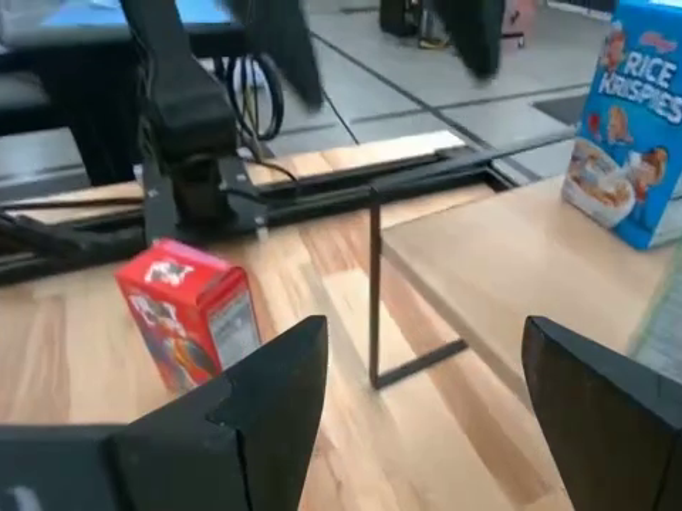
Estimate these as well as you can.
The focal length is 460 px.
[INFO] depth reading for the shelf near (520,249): 262 mm
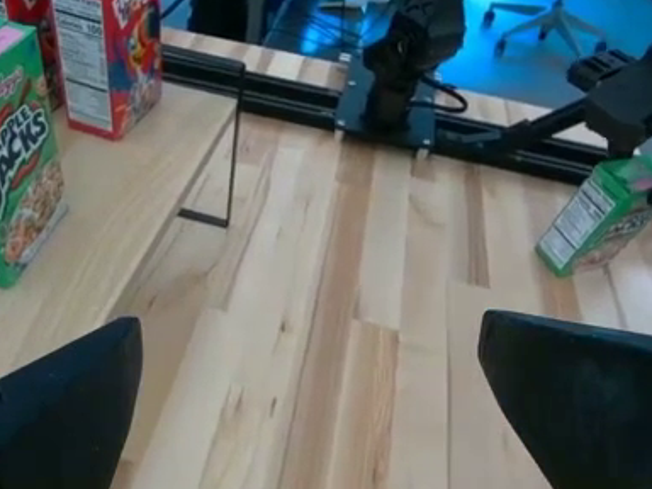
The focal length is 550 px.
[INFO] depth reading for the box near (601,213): 559 mm
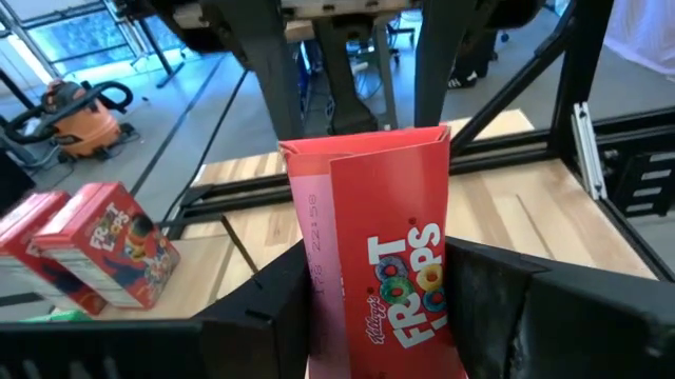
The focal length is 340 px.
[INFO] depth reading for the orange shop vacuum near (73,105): 2788 mm
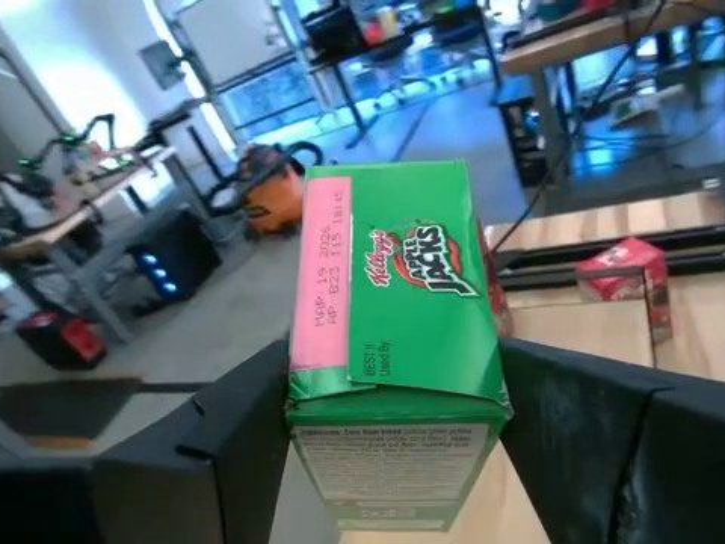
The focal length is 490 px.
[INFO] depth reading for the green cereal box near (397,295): 103 mm
